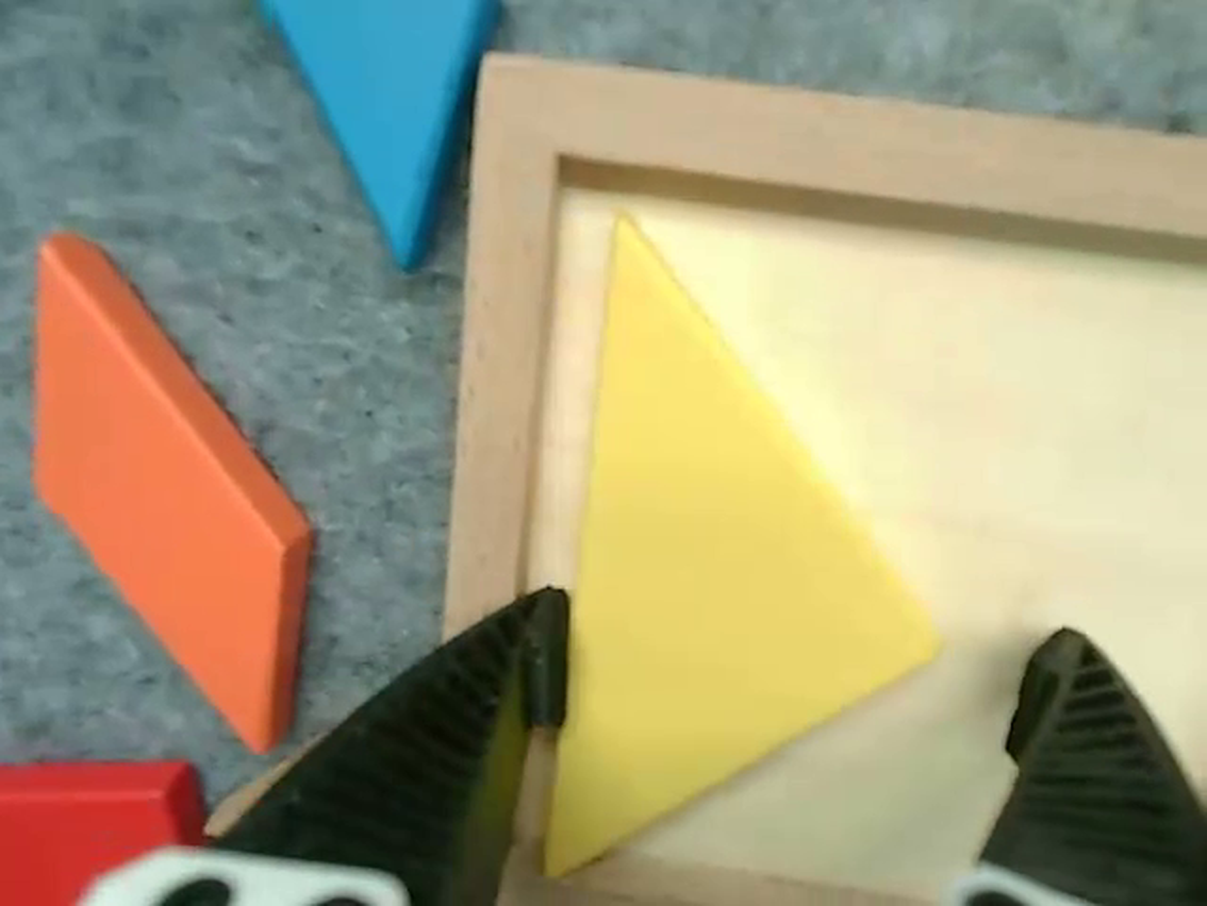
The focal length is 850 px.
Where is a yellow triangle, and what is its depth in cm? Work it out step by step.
Pixel: (719, 548)
Edge pixels: (580, 546), (905, 581)
Apparent size = √((905 - 580)² + (581 - 546)²) = 327 px
Real size ≈ 4.1 cm
Depth = focal length × real size / apparent size = 850 × 4.1 / 327 = 10.7 cm
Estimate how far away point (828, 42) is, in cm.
9.8
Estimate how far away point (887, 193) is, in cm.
9.4
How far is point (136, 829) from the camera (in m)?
0.129
